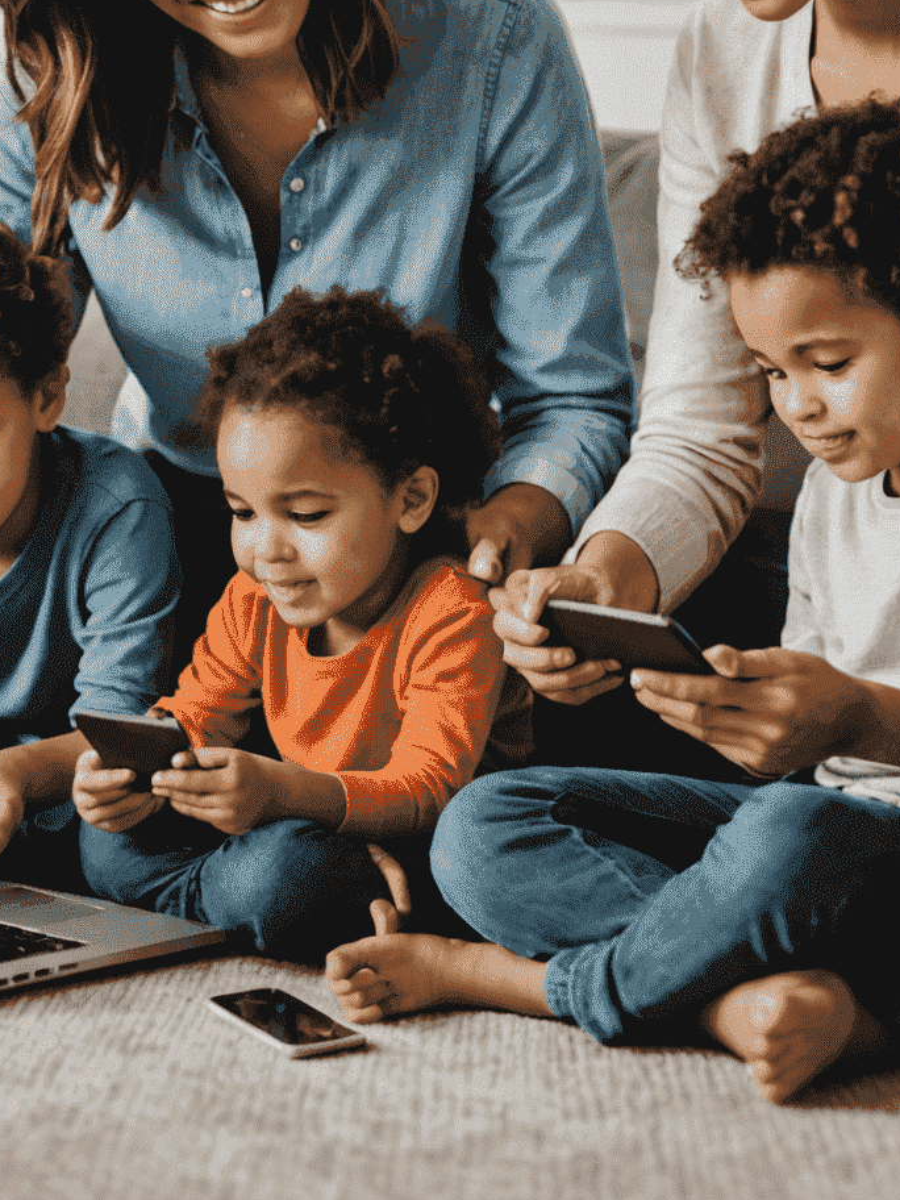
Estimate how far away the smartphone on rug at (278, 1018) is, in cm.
151.0
